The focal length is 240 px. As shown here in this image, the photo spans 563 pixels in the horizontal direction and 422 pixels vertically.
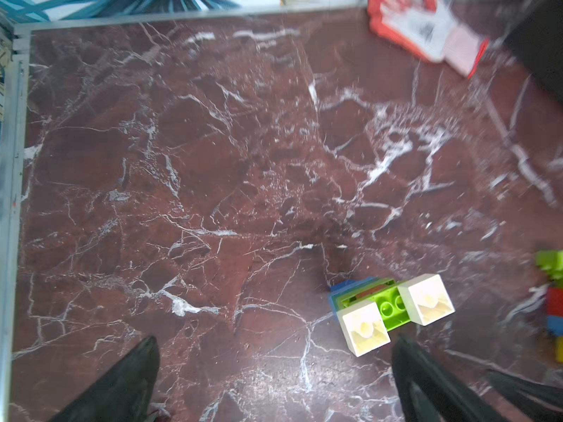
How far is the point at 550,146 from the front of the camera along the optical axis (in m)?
0.423

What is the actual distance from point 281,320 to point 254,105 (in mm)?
321

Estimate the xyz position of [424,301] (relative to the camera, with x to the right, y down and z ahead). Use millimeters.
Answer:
(128, 76, 215)

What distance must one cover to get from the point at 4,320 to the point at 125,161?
10.11 inches

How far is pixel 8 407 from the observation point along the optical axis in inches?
11.64

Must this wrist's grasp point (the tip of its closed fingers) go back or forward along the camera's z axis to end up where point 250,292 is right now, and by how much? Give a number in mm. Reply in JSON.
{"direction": "forward", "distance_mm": 247}

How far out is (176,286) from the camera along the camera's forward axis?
1.104ft

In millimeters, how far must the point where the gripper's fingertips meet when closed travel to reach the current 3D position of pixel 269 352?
271

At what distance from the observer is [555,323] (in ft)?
1.174

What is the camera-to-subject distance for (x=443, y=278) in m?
0.367

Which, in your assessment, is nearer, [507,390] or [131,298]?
[507,390]

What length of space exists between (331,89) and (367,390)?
1.438 feet

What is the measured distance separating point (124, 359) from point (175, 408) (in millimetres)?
319

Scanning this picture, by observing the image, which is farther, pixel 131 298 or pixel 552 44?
pixel 552 44

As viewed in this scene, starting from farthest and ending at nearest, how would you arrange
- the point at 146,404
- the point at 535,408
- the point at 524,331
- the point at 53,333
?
the point at 524,331, the point at 53,333, the point at 535,408, the point at 146,404

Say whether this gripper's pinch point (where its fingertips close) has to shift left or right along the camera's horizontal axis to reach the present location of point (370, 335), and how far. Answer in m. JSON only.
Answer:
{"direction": "right", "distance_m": 0.080}

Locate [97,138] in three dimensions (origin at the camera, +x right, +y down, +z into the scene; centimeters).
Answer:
(-29.2, -10.8, 36.7)

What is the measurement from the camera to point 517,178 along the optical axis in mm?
407

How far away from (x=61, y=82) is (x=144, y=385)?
0.503 metres

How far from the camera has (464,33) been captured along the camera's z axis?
42.9 centimetres

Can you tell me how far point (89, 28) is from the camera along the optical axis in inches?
15.77

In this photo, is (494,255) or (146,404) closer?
(146,404)

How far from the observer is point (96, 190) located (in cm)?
35.3

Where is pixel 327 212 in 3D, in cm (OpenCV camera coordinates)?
(7.1, 0.2, 37.2)

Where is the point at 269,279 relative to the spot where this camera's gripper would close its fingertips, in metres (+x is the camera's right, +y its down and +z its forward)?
(-0.015, 0.044, 0.252)

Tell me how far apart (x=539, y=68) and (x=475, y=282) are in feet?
1.235

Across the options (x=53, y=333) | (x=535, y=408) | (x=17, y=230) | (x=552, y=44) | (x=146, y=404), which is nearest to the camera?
(x=146, y=404)
